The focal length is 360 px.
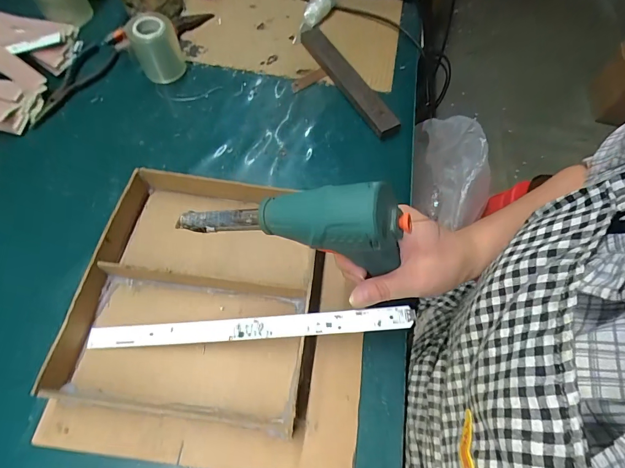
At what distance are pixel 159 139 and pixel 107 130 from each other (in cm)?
6.9

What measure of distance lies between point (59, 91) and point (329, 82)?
35.8 cm

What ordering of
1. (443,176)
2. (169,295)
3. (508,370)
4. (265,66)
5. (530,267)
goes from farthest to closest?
(443,176) → (265,66) → (169,295) → (530,267) → (508,370)

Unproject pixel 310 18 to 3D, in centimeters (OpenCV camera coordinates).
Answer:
(-0.3, -32.8, 54.3)

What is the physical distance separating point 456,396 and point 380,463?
9.2 cm

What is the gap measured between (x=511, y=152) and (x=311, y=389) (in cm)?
147.9

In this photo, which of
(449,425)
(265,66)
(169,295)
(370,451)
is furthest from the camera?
(265,66)

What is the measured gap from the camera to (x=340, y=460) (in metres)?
0.29

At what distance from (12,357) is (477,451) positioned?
15.01 inches

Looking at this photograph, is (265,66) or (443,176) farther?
(443,176)

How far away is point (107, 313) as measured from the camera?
33.4cm

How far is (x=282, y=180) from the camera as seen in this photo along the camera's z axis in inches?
16.67

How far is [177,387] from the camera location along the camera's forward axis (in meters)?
0.31

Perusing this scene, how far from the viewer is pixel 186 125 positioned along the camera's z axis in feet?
1.50

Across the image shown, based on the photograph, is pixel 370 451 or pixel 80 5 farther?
pixel 80 5

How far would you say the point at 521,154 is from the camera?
144.7cm

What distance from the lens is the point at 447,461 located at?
0.25 m

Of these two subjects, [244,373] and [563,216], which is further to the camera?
[244,373]

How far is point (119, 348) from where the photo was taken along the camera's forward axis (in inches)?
12.49

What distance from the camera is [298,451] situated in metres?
0.29

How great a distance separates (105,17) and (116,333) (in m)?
0.50

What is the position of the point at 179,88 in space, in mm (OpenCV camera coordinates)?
(-185, -202, 494)

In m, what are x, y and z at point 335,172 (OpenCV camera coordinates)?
(0.028, -0.075, 0.432)
